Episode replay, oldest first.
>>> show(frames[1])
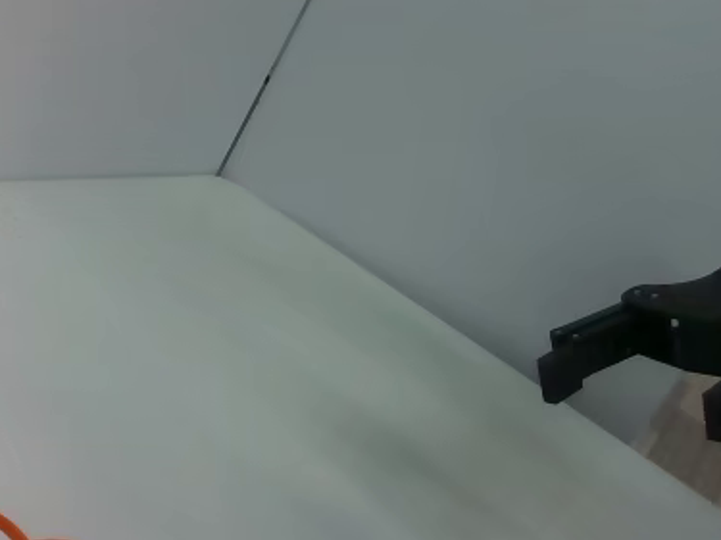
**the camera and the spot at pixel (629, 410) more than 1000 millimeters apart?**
nope

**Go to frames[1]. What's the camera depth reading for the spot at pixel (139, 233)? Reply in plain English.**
The depth is 746 millimeters.

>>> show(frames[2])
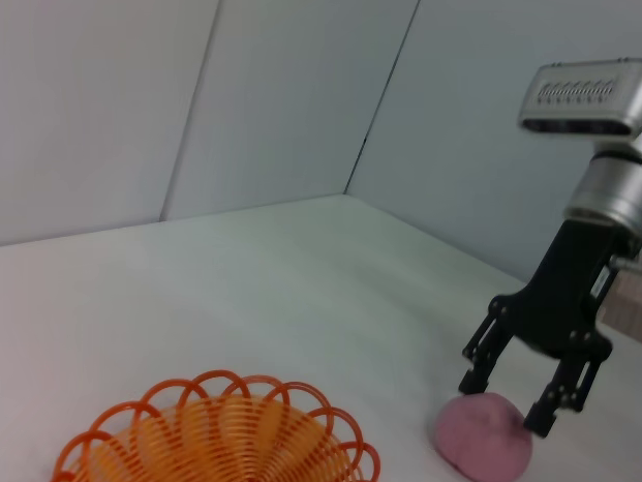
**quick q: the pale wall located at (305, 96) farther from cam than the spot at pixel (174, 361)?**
yep

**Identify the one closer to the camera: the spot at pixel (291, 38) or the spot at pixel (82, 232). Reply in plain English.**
The closer one is the spot at pixel (82, 232).

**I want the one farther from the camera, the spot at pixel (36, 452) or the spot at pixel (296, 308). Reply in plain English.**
My answer is the spot at pixel (296, 308).

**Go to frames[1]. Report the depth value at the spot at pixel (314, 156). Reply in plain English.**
I'd estimate 918 millimeters.

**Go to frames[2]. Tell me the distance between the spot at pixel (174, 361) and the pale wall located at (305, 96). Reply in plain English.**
My estimate is 406 millimeters.

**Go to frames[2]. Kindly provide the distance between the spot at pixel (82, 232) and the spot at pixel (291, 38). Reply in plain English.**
Somewhere around 291 millimeters.

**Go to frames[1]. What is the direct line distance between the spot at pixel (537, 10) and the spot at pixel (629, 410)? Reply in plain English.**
I'd say 291 millimeters.

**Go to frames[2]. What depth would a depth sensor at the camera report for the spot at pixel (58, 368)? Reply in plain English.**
Depth: 382 millimeters.

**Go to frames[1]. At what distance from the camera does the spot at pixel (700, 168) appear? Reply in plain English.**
About 819 millimeters.

